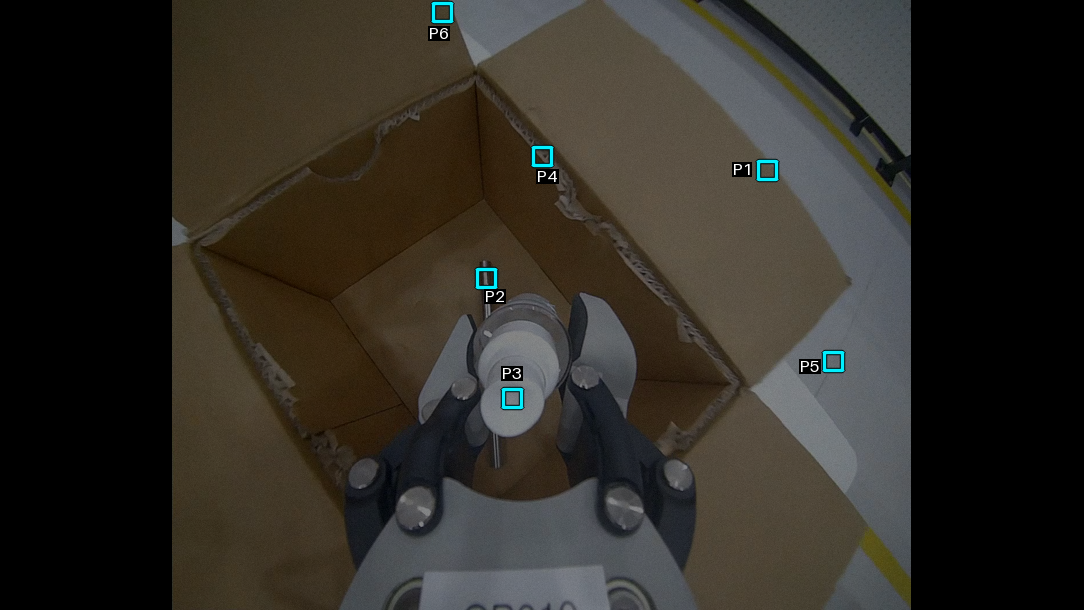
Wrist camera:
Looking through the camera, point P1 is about 201 millimetres away.
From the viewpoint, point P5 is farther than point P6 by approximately 868 millimetres.
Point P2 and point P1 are 276 millimetres apart.
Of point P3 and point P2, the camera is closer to point P3.
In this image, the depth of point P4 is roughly 201 millimetres.
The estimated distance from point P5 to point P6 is 1606 millimetres.
